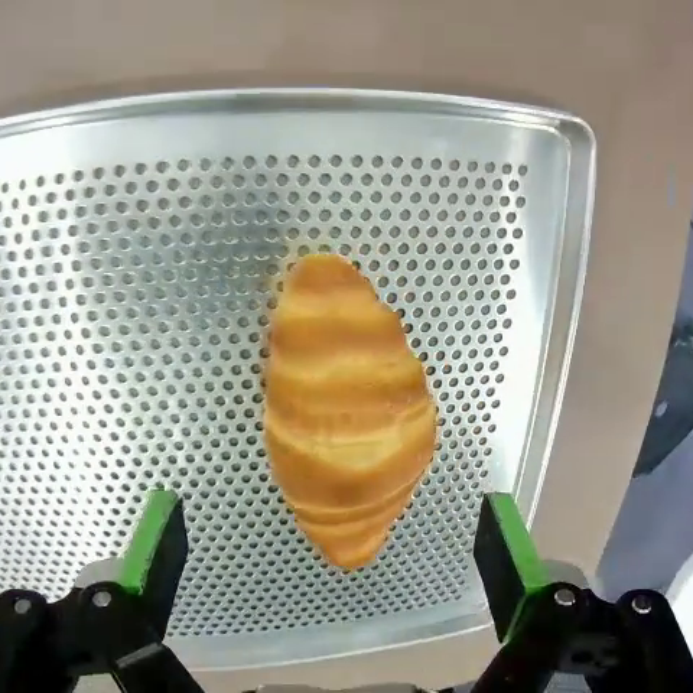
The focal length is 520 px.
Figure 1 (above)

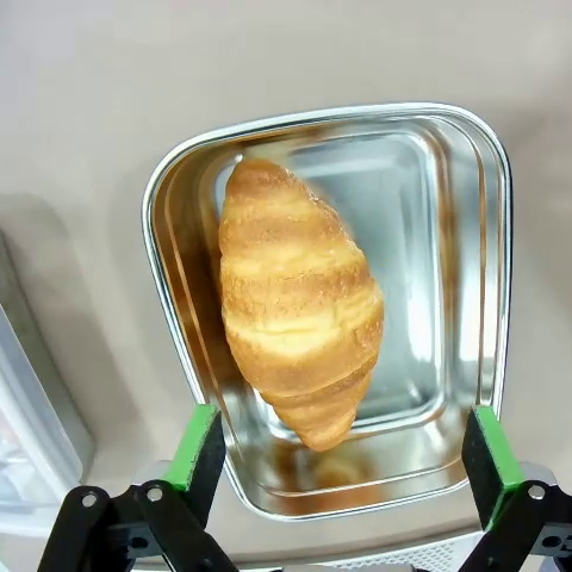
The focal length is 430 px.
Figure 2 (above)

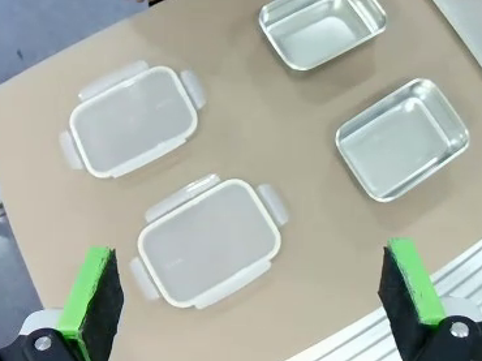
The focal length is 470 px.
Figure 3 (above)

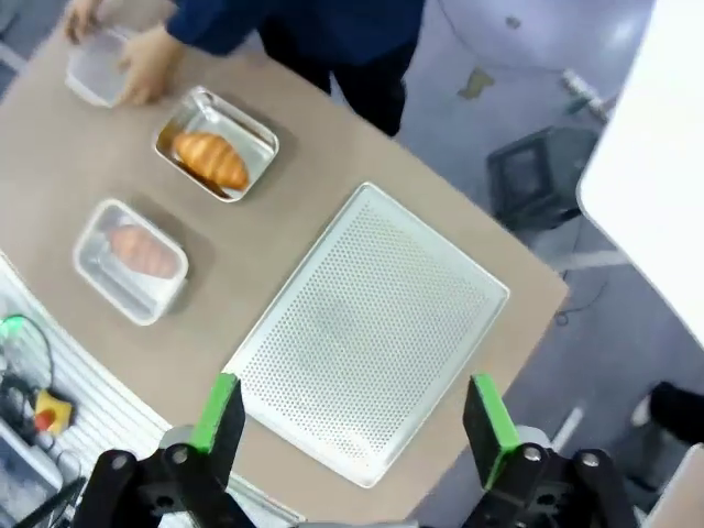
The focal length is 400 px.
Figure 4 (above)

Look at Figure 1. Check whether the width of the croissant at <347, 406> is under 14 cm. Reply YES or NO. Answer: YES
